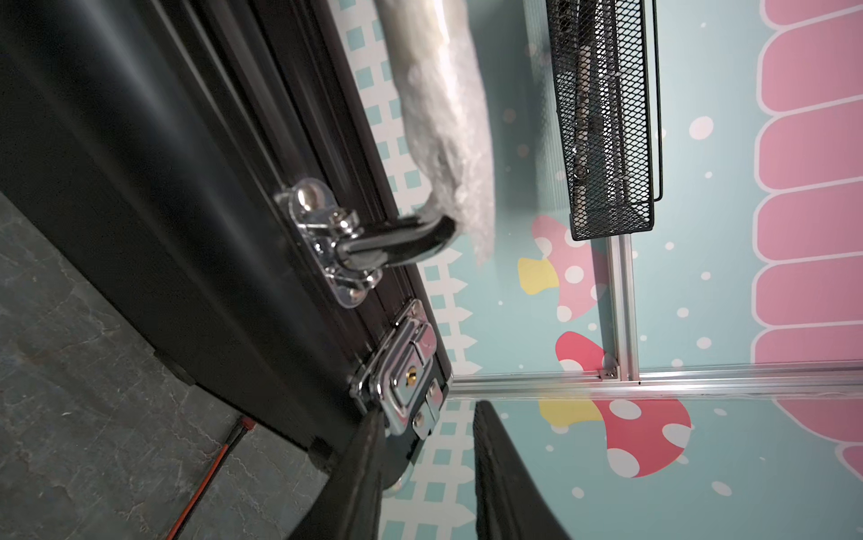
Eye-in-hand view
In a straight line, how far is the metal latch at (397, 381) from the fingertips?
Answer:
28 mm
